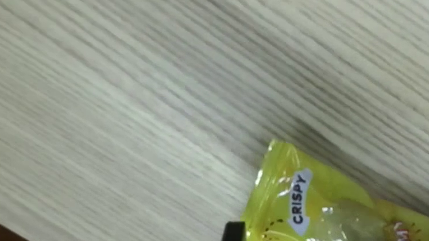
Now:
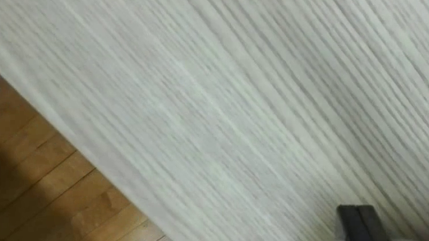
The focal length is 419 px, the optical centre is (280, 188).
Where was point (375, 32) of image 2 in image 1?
[258, 16]
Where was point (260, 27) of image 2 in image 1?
[137, 49]
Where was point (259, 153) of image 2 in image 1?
[183, 183]
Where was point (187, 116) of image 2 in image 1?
[98, 164]
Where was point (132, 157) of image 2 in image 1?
[60, 221]
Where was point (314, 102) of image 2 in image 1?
[221, 113]
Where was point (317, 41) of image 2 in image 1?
[201, 45]
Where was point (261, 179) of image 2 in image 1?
[195, 211]
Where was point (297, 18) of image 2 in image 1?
[171, 27]
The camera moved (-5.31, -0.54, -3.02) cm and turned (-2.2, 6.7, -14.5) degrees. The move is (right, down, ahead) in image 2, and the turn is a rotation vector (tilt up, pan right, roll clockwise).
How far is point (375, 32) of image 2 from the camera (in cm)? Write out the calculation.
In image 1: (258, 16)
Lens distortion: small
With the camera's turn undone = (258, 16) rotated by (2.2, -6.7, 14.5) degrees = (255, -11)
Parallax in x = 255 − 375 = -120 px
Pixels from centre = 255 − 280 = -25 px
Depth = (focal length × move right − pixels from centre × move ahead) ÷ parallax = (419 × (-5.31) − (-25) × (-3.02)) ÷ (-120) = (-2224.89 − 75.5) ÷ (-120) = -2300.39 ÷ (-120) = 19.2 cm
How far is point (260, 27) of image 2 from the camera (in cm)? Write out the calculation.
In image 1: (137, 49)
Lens distortion: small
With the camera's turn undone = (137, 49) rotated by (2.2, -6.7, 14.5) degrees = (122, -15)
Parallax in x = 122 − 260 = -138 px
Pixels from centre = 122 − 280 = -158 px
Depth = (focal length × move right − pixels from centre × move ahead) ÷ parallax = (419 × (-5.31) − (-158) × (-3.02)) ÷ (-138) = (-2224.89 − 477.16) ÷ (-138) = -2702.05 ÷ (-138) = 19.6 cm
